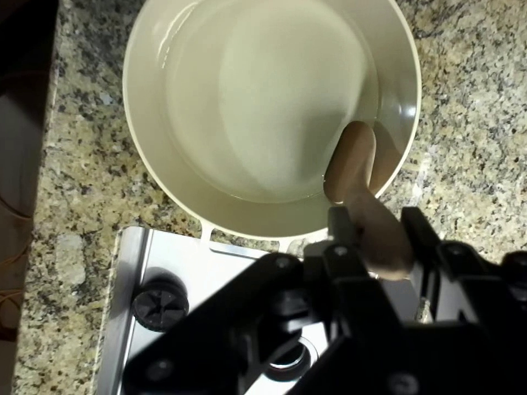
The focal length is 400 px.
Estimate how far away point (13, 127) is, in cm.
119.3
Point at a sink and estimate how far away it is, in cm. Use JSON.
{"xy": [199, 268], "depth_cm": 63.7}
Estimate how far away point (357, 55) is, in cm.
42.1
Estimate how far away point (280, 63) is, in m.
0.42
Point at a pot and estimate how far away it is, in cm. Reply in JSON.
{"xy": [134, 123], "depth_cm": 32.4}
